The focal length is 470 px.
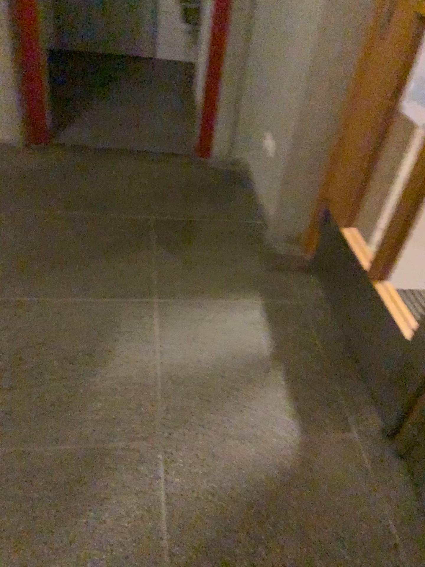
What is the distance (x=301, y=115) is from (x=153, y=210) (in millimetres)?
963

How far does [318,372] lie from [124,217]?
52.2 inches

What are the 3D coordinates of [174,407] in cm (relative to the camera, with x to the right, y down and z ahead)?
(-13, 45, 164)

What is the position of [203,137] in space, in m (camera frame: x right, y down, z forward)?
(-0.05, -0.93, 3.16)

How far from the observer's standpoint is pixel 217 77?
115 inches

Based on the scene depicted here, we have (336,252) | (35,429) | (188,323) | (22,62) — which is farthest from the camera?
(22,62)

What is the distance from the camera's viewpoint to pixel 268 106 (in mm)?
2707

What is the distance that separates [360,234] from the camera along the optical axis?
243cm

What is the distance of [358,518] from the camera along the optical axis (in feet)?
4.64

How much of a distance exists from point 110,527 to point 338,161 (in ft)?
5.54

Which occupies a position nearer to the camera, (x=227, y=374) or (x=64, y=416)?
(x=64, y=416)

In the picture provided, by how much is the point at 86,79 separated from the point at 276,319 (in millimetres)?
3201

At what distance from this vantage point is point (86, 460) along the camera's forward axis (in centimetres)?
144

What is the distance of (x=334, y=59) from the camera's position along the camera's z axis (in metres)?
1.93

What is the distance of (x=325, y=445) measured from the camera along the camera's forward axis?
5.26 ft

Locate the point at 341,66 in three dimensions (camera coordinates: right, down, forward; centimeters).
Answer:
(53, -87, 195)

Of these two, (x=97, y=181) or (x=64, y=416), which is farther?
(x=97, y=181)

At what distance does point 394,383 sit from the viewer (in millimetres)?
1653

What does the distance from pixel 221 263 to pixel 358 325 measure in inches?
29.3

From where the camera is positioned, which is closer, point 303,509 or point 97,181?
point 303,509

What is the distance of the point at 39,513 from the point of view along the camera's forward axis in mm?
1312

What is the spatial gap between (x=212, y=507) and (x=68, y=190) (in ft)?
6.33

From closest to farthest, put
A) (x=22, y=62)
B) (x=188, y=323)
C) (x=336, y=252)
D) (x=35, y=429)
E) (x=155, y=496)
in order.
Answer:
(x=155, y=496) < (x=35, y=429) < (x=188, y=323) < (x=336, y=252) < (x=22, y=62)
